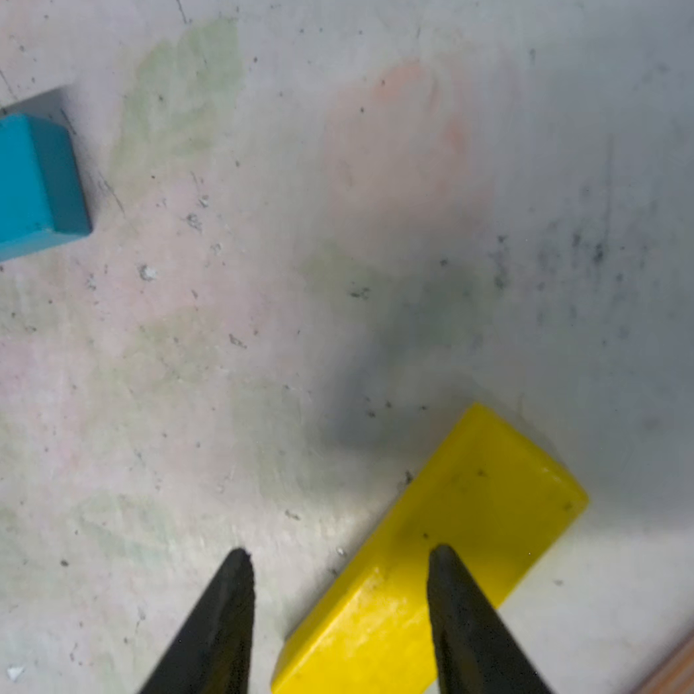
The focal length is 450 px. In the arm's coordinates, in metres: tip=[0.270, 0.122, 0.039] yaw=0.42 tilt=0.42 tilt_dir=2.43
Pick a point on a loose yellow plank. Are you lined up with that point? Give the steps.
Loose yellow plank: at (480, 519)
Spot straight below the gripper: (352, 495)
Gap right in the picture ≈ 0.032 m
Gap up in the picture ≈ 0.003 m
Picture right, in the arm's axes = (cos(yaw), sin(yaw)) = (cos(0.42), sin(0.42)) = (0.913, 0.408)
Picture up, in the arm's axes = (-sin(yaw), cos(yaw)) = (-0.408, 0.913)
Move = gap right * picture right + gap up * picture up = 0.032 * (0.913, 0.408) + 0.003 * (-0.408, 0.913) = (0.028, 0.016) m
Goal = tip + move = (0.270, 0.122) + (0.028, 0.016) = (0.298, 0.138) m
Length of the move = sqrt(0.028^2 + 0.016^2) = 0.032 m
Lined up (within 0.02 m)? 0.032 >= 0.02, so no
